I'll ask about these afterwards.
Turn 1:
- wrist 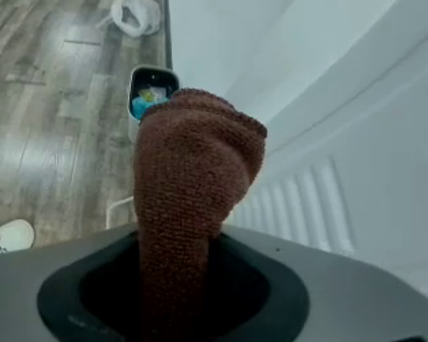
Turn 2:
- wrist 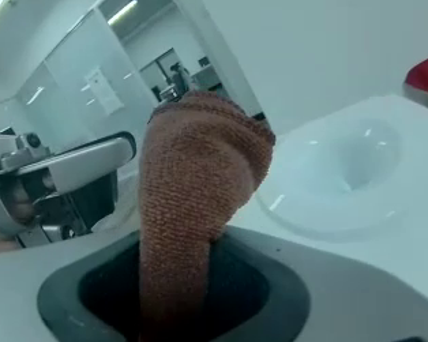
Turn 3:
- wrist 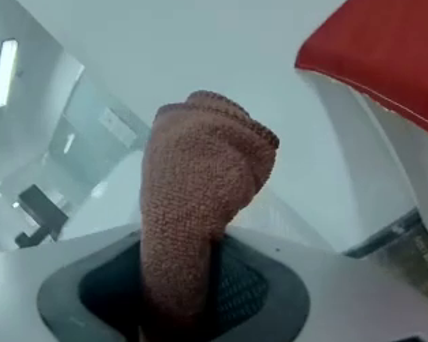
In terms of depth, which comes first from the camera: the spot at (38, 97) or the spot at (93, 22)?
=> The spot at (93, 22)
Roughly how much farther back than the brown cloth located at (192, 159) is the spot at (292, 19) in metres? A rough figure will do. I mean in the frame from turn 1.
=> 0.16 m
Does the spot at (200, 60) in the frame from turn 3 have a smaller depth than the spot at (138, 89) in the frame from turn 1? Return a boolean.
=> True
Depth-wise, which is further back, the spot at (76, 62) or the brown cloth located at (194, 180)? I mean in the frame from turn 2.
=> The spot at (76, 62)
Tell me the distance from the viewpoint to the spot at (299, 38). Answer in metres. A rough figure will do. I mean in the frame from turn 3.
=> 0.35 m
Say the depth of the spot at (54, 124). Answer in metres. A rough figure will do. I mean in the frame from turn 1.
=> 0.59 m
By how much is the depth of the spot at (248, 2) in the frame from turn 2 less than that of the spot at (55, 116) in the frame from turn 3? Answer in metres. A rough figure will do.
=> 2.58 m
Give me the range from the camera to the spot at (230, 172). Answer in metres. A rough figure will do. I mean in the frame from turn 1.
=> 0.08 m
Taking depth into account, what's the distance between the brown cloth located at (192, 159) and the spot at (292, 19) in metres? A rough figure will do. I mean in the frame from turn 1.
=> 0.29 m
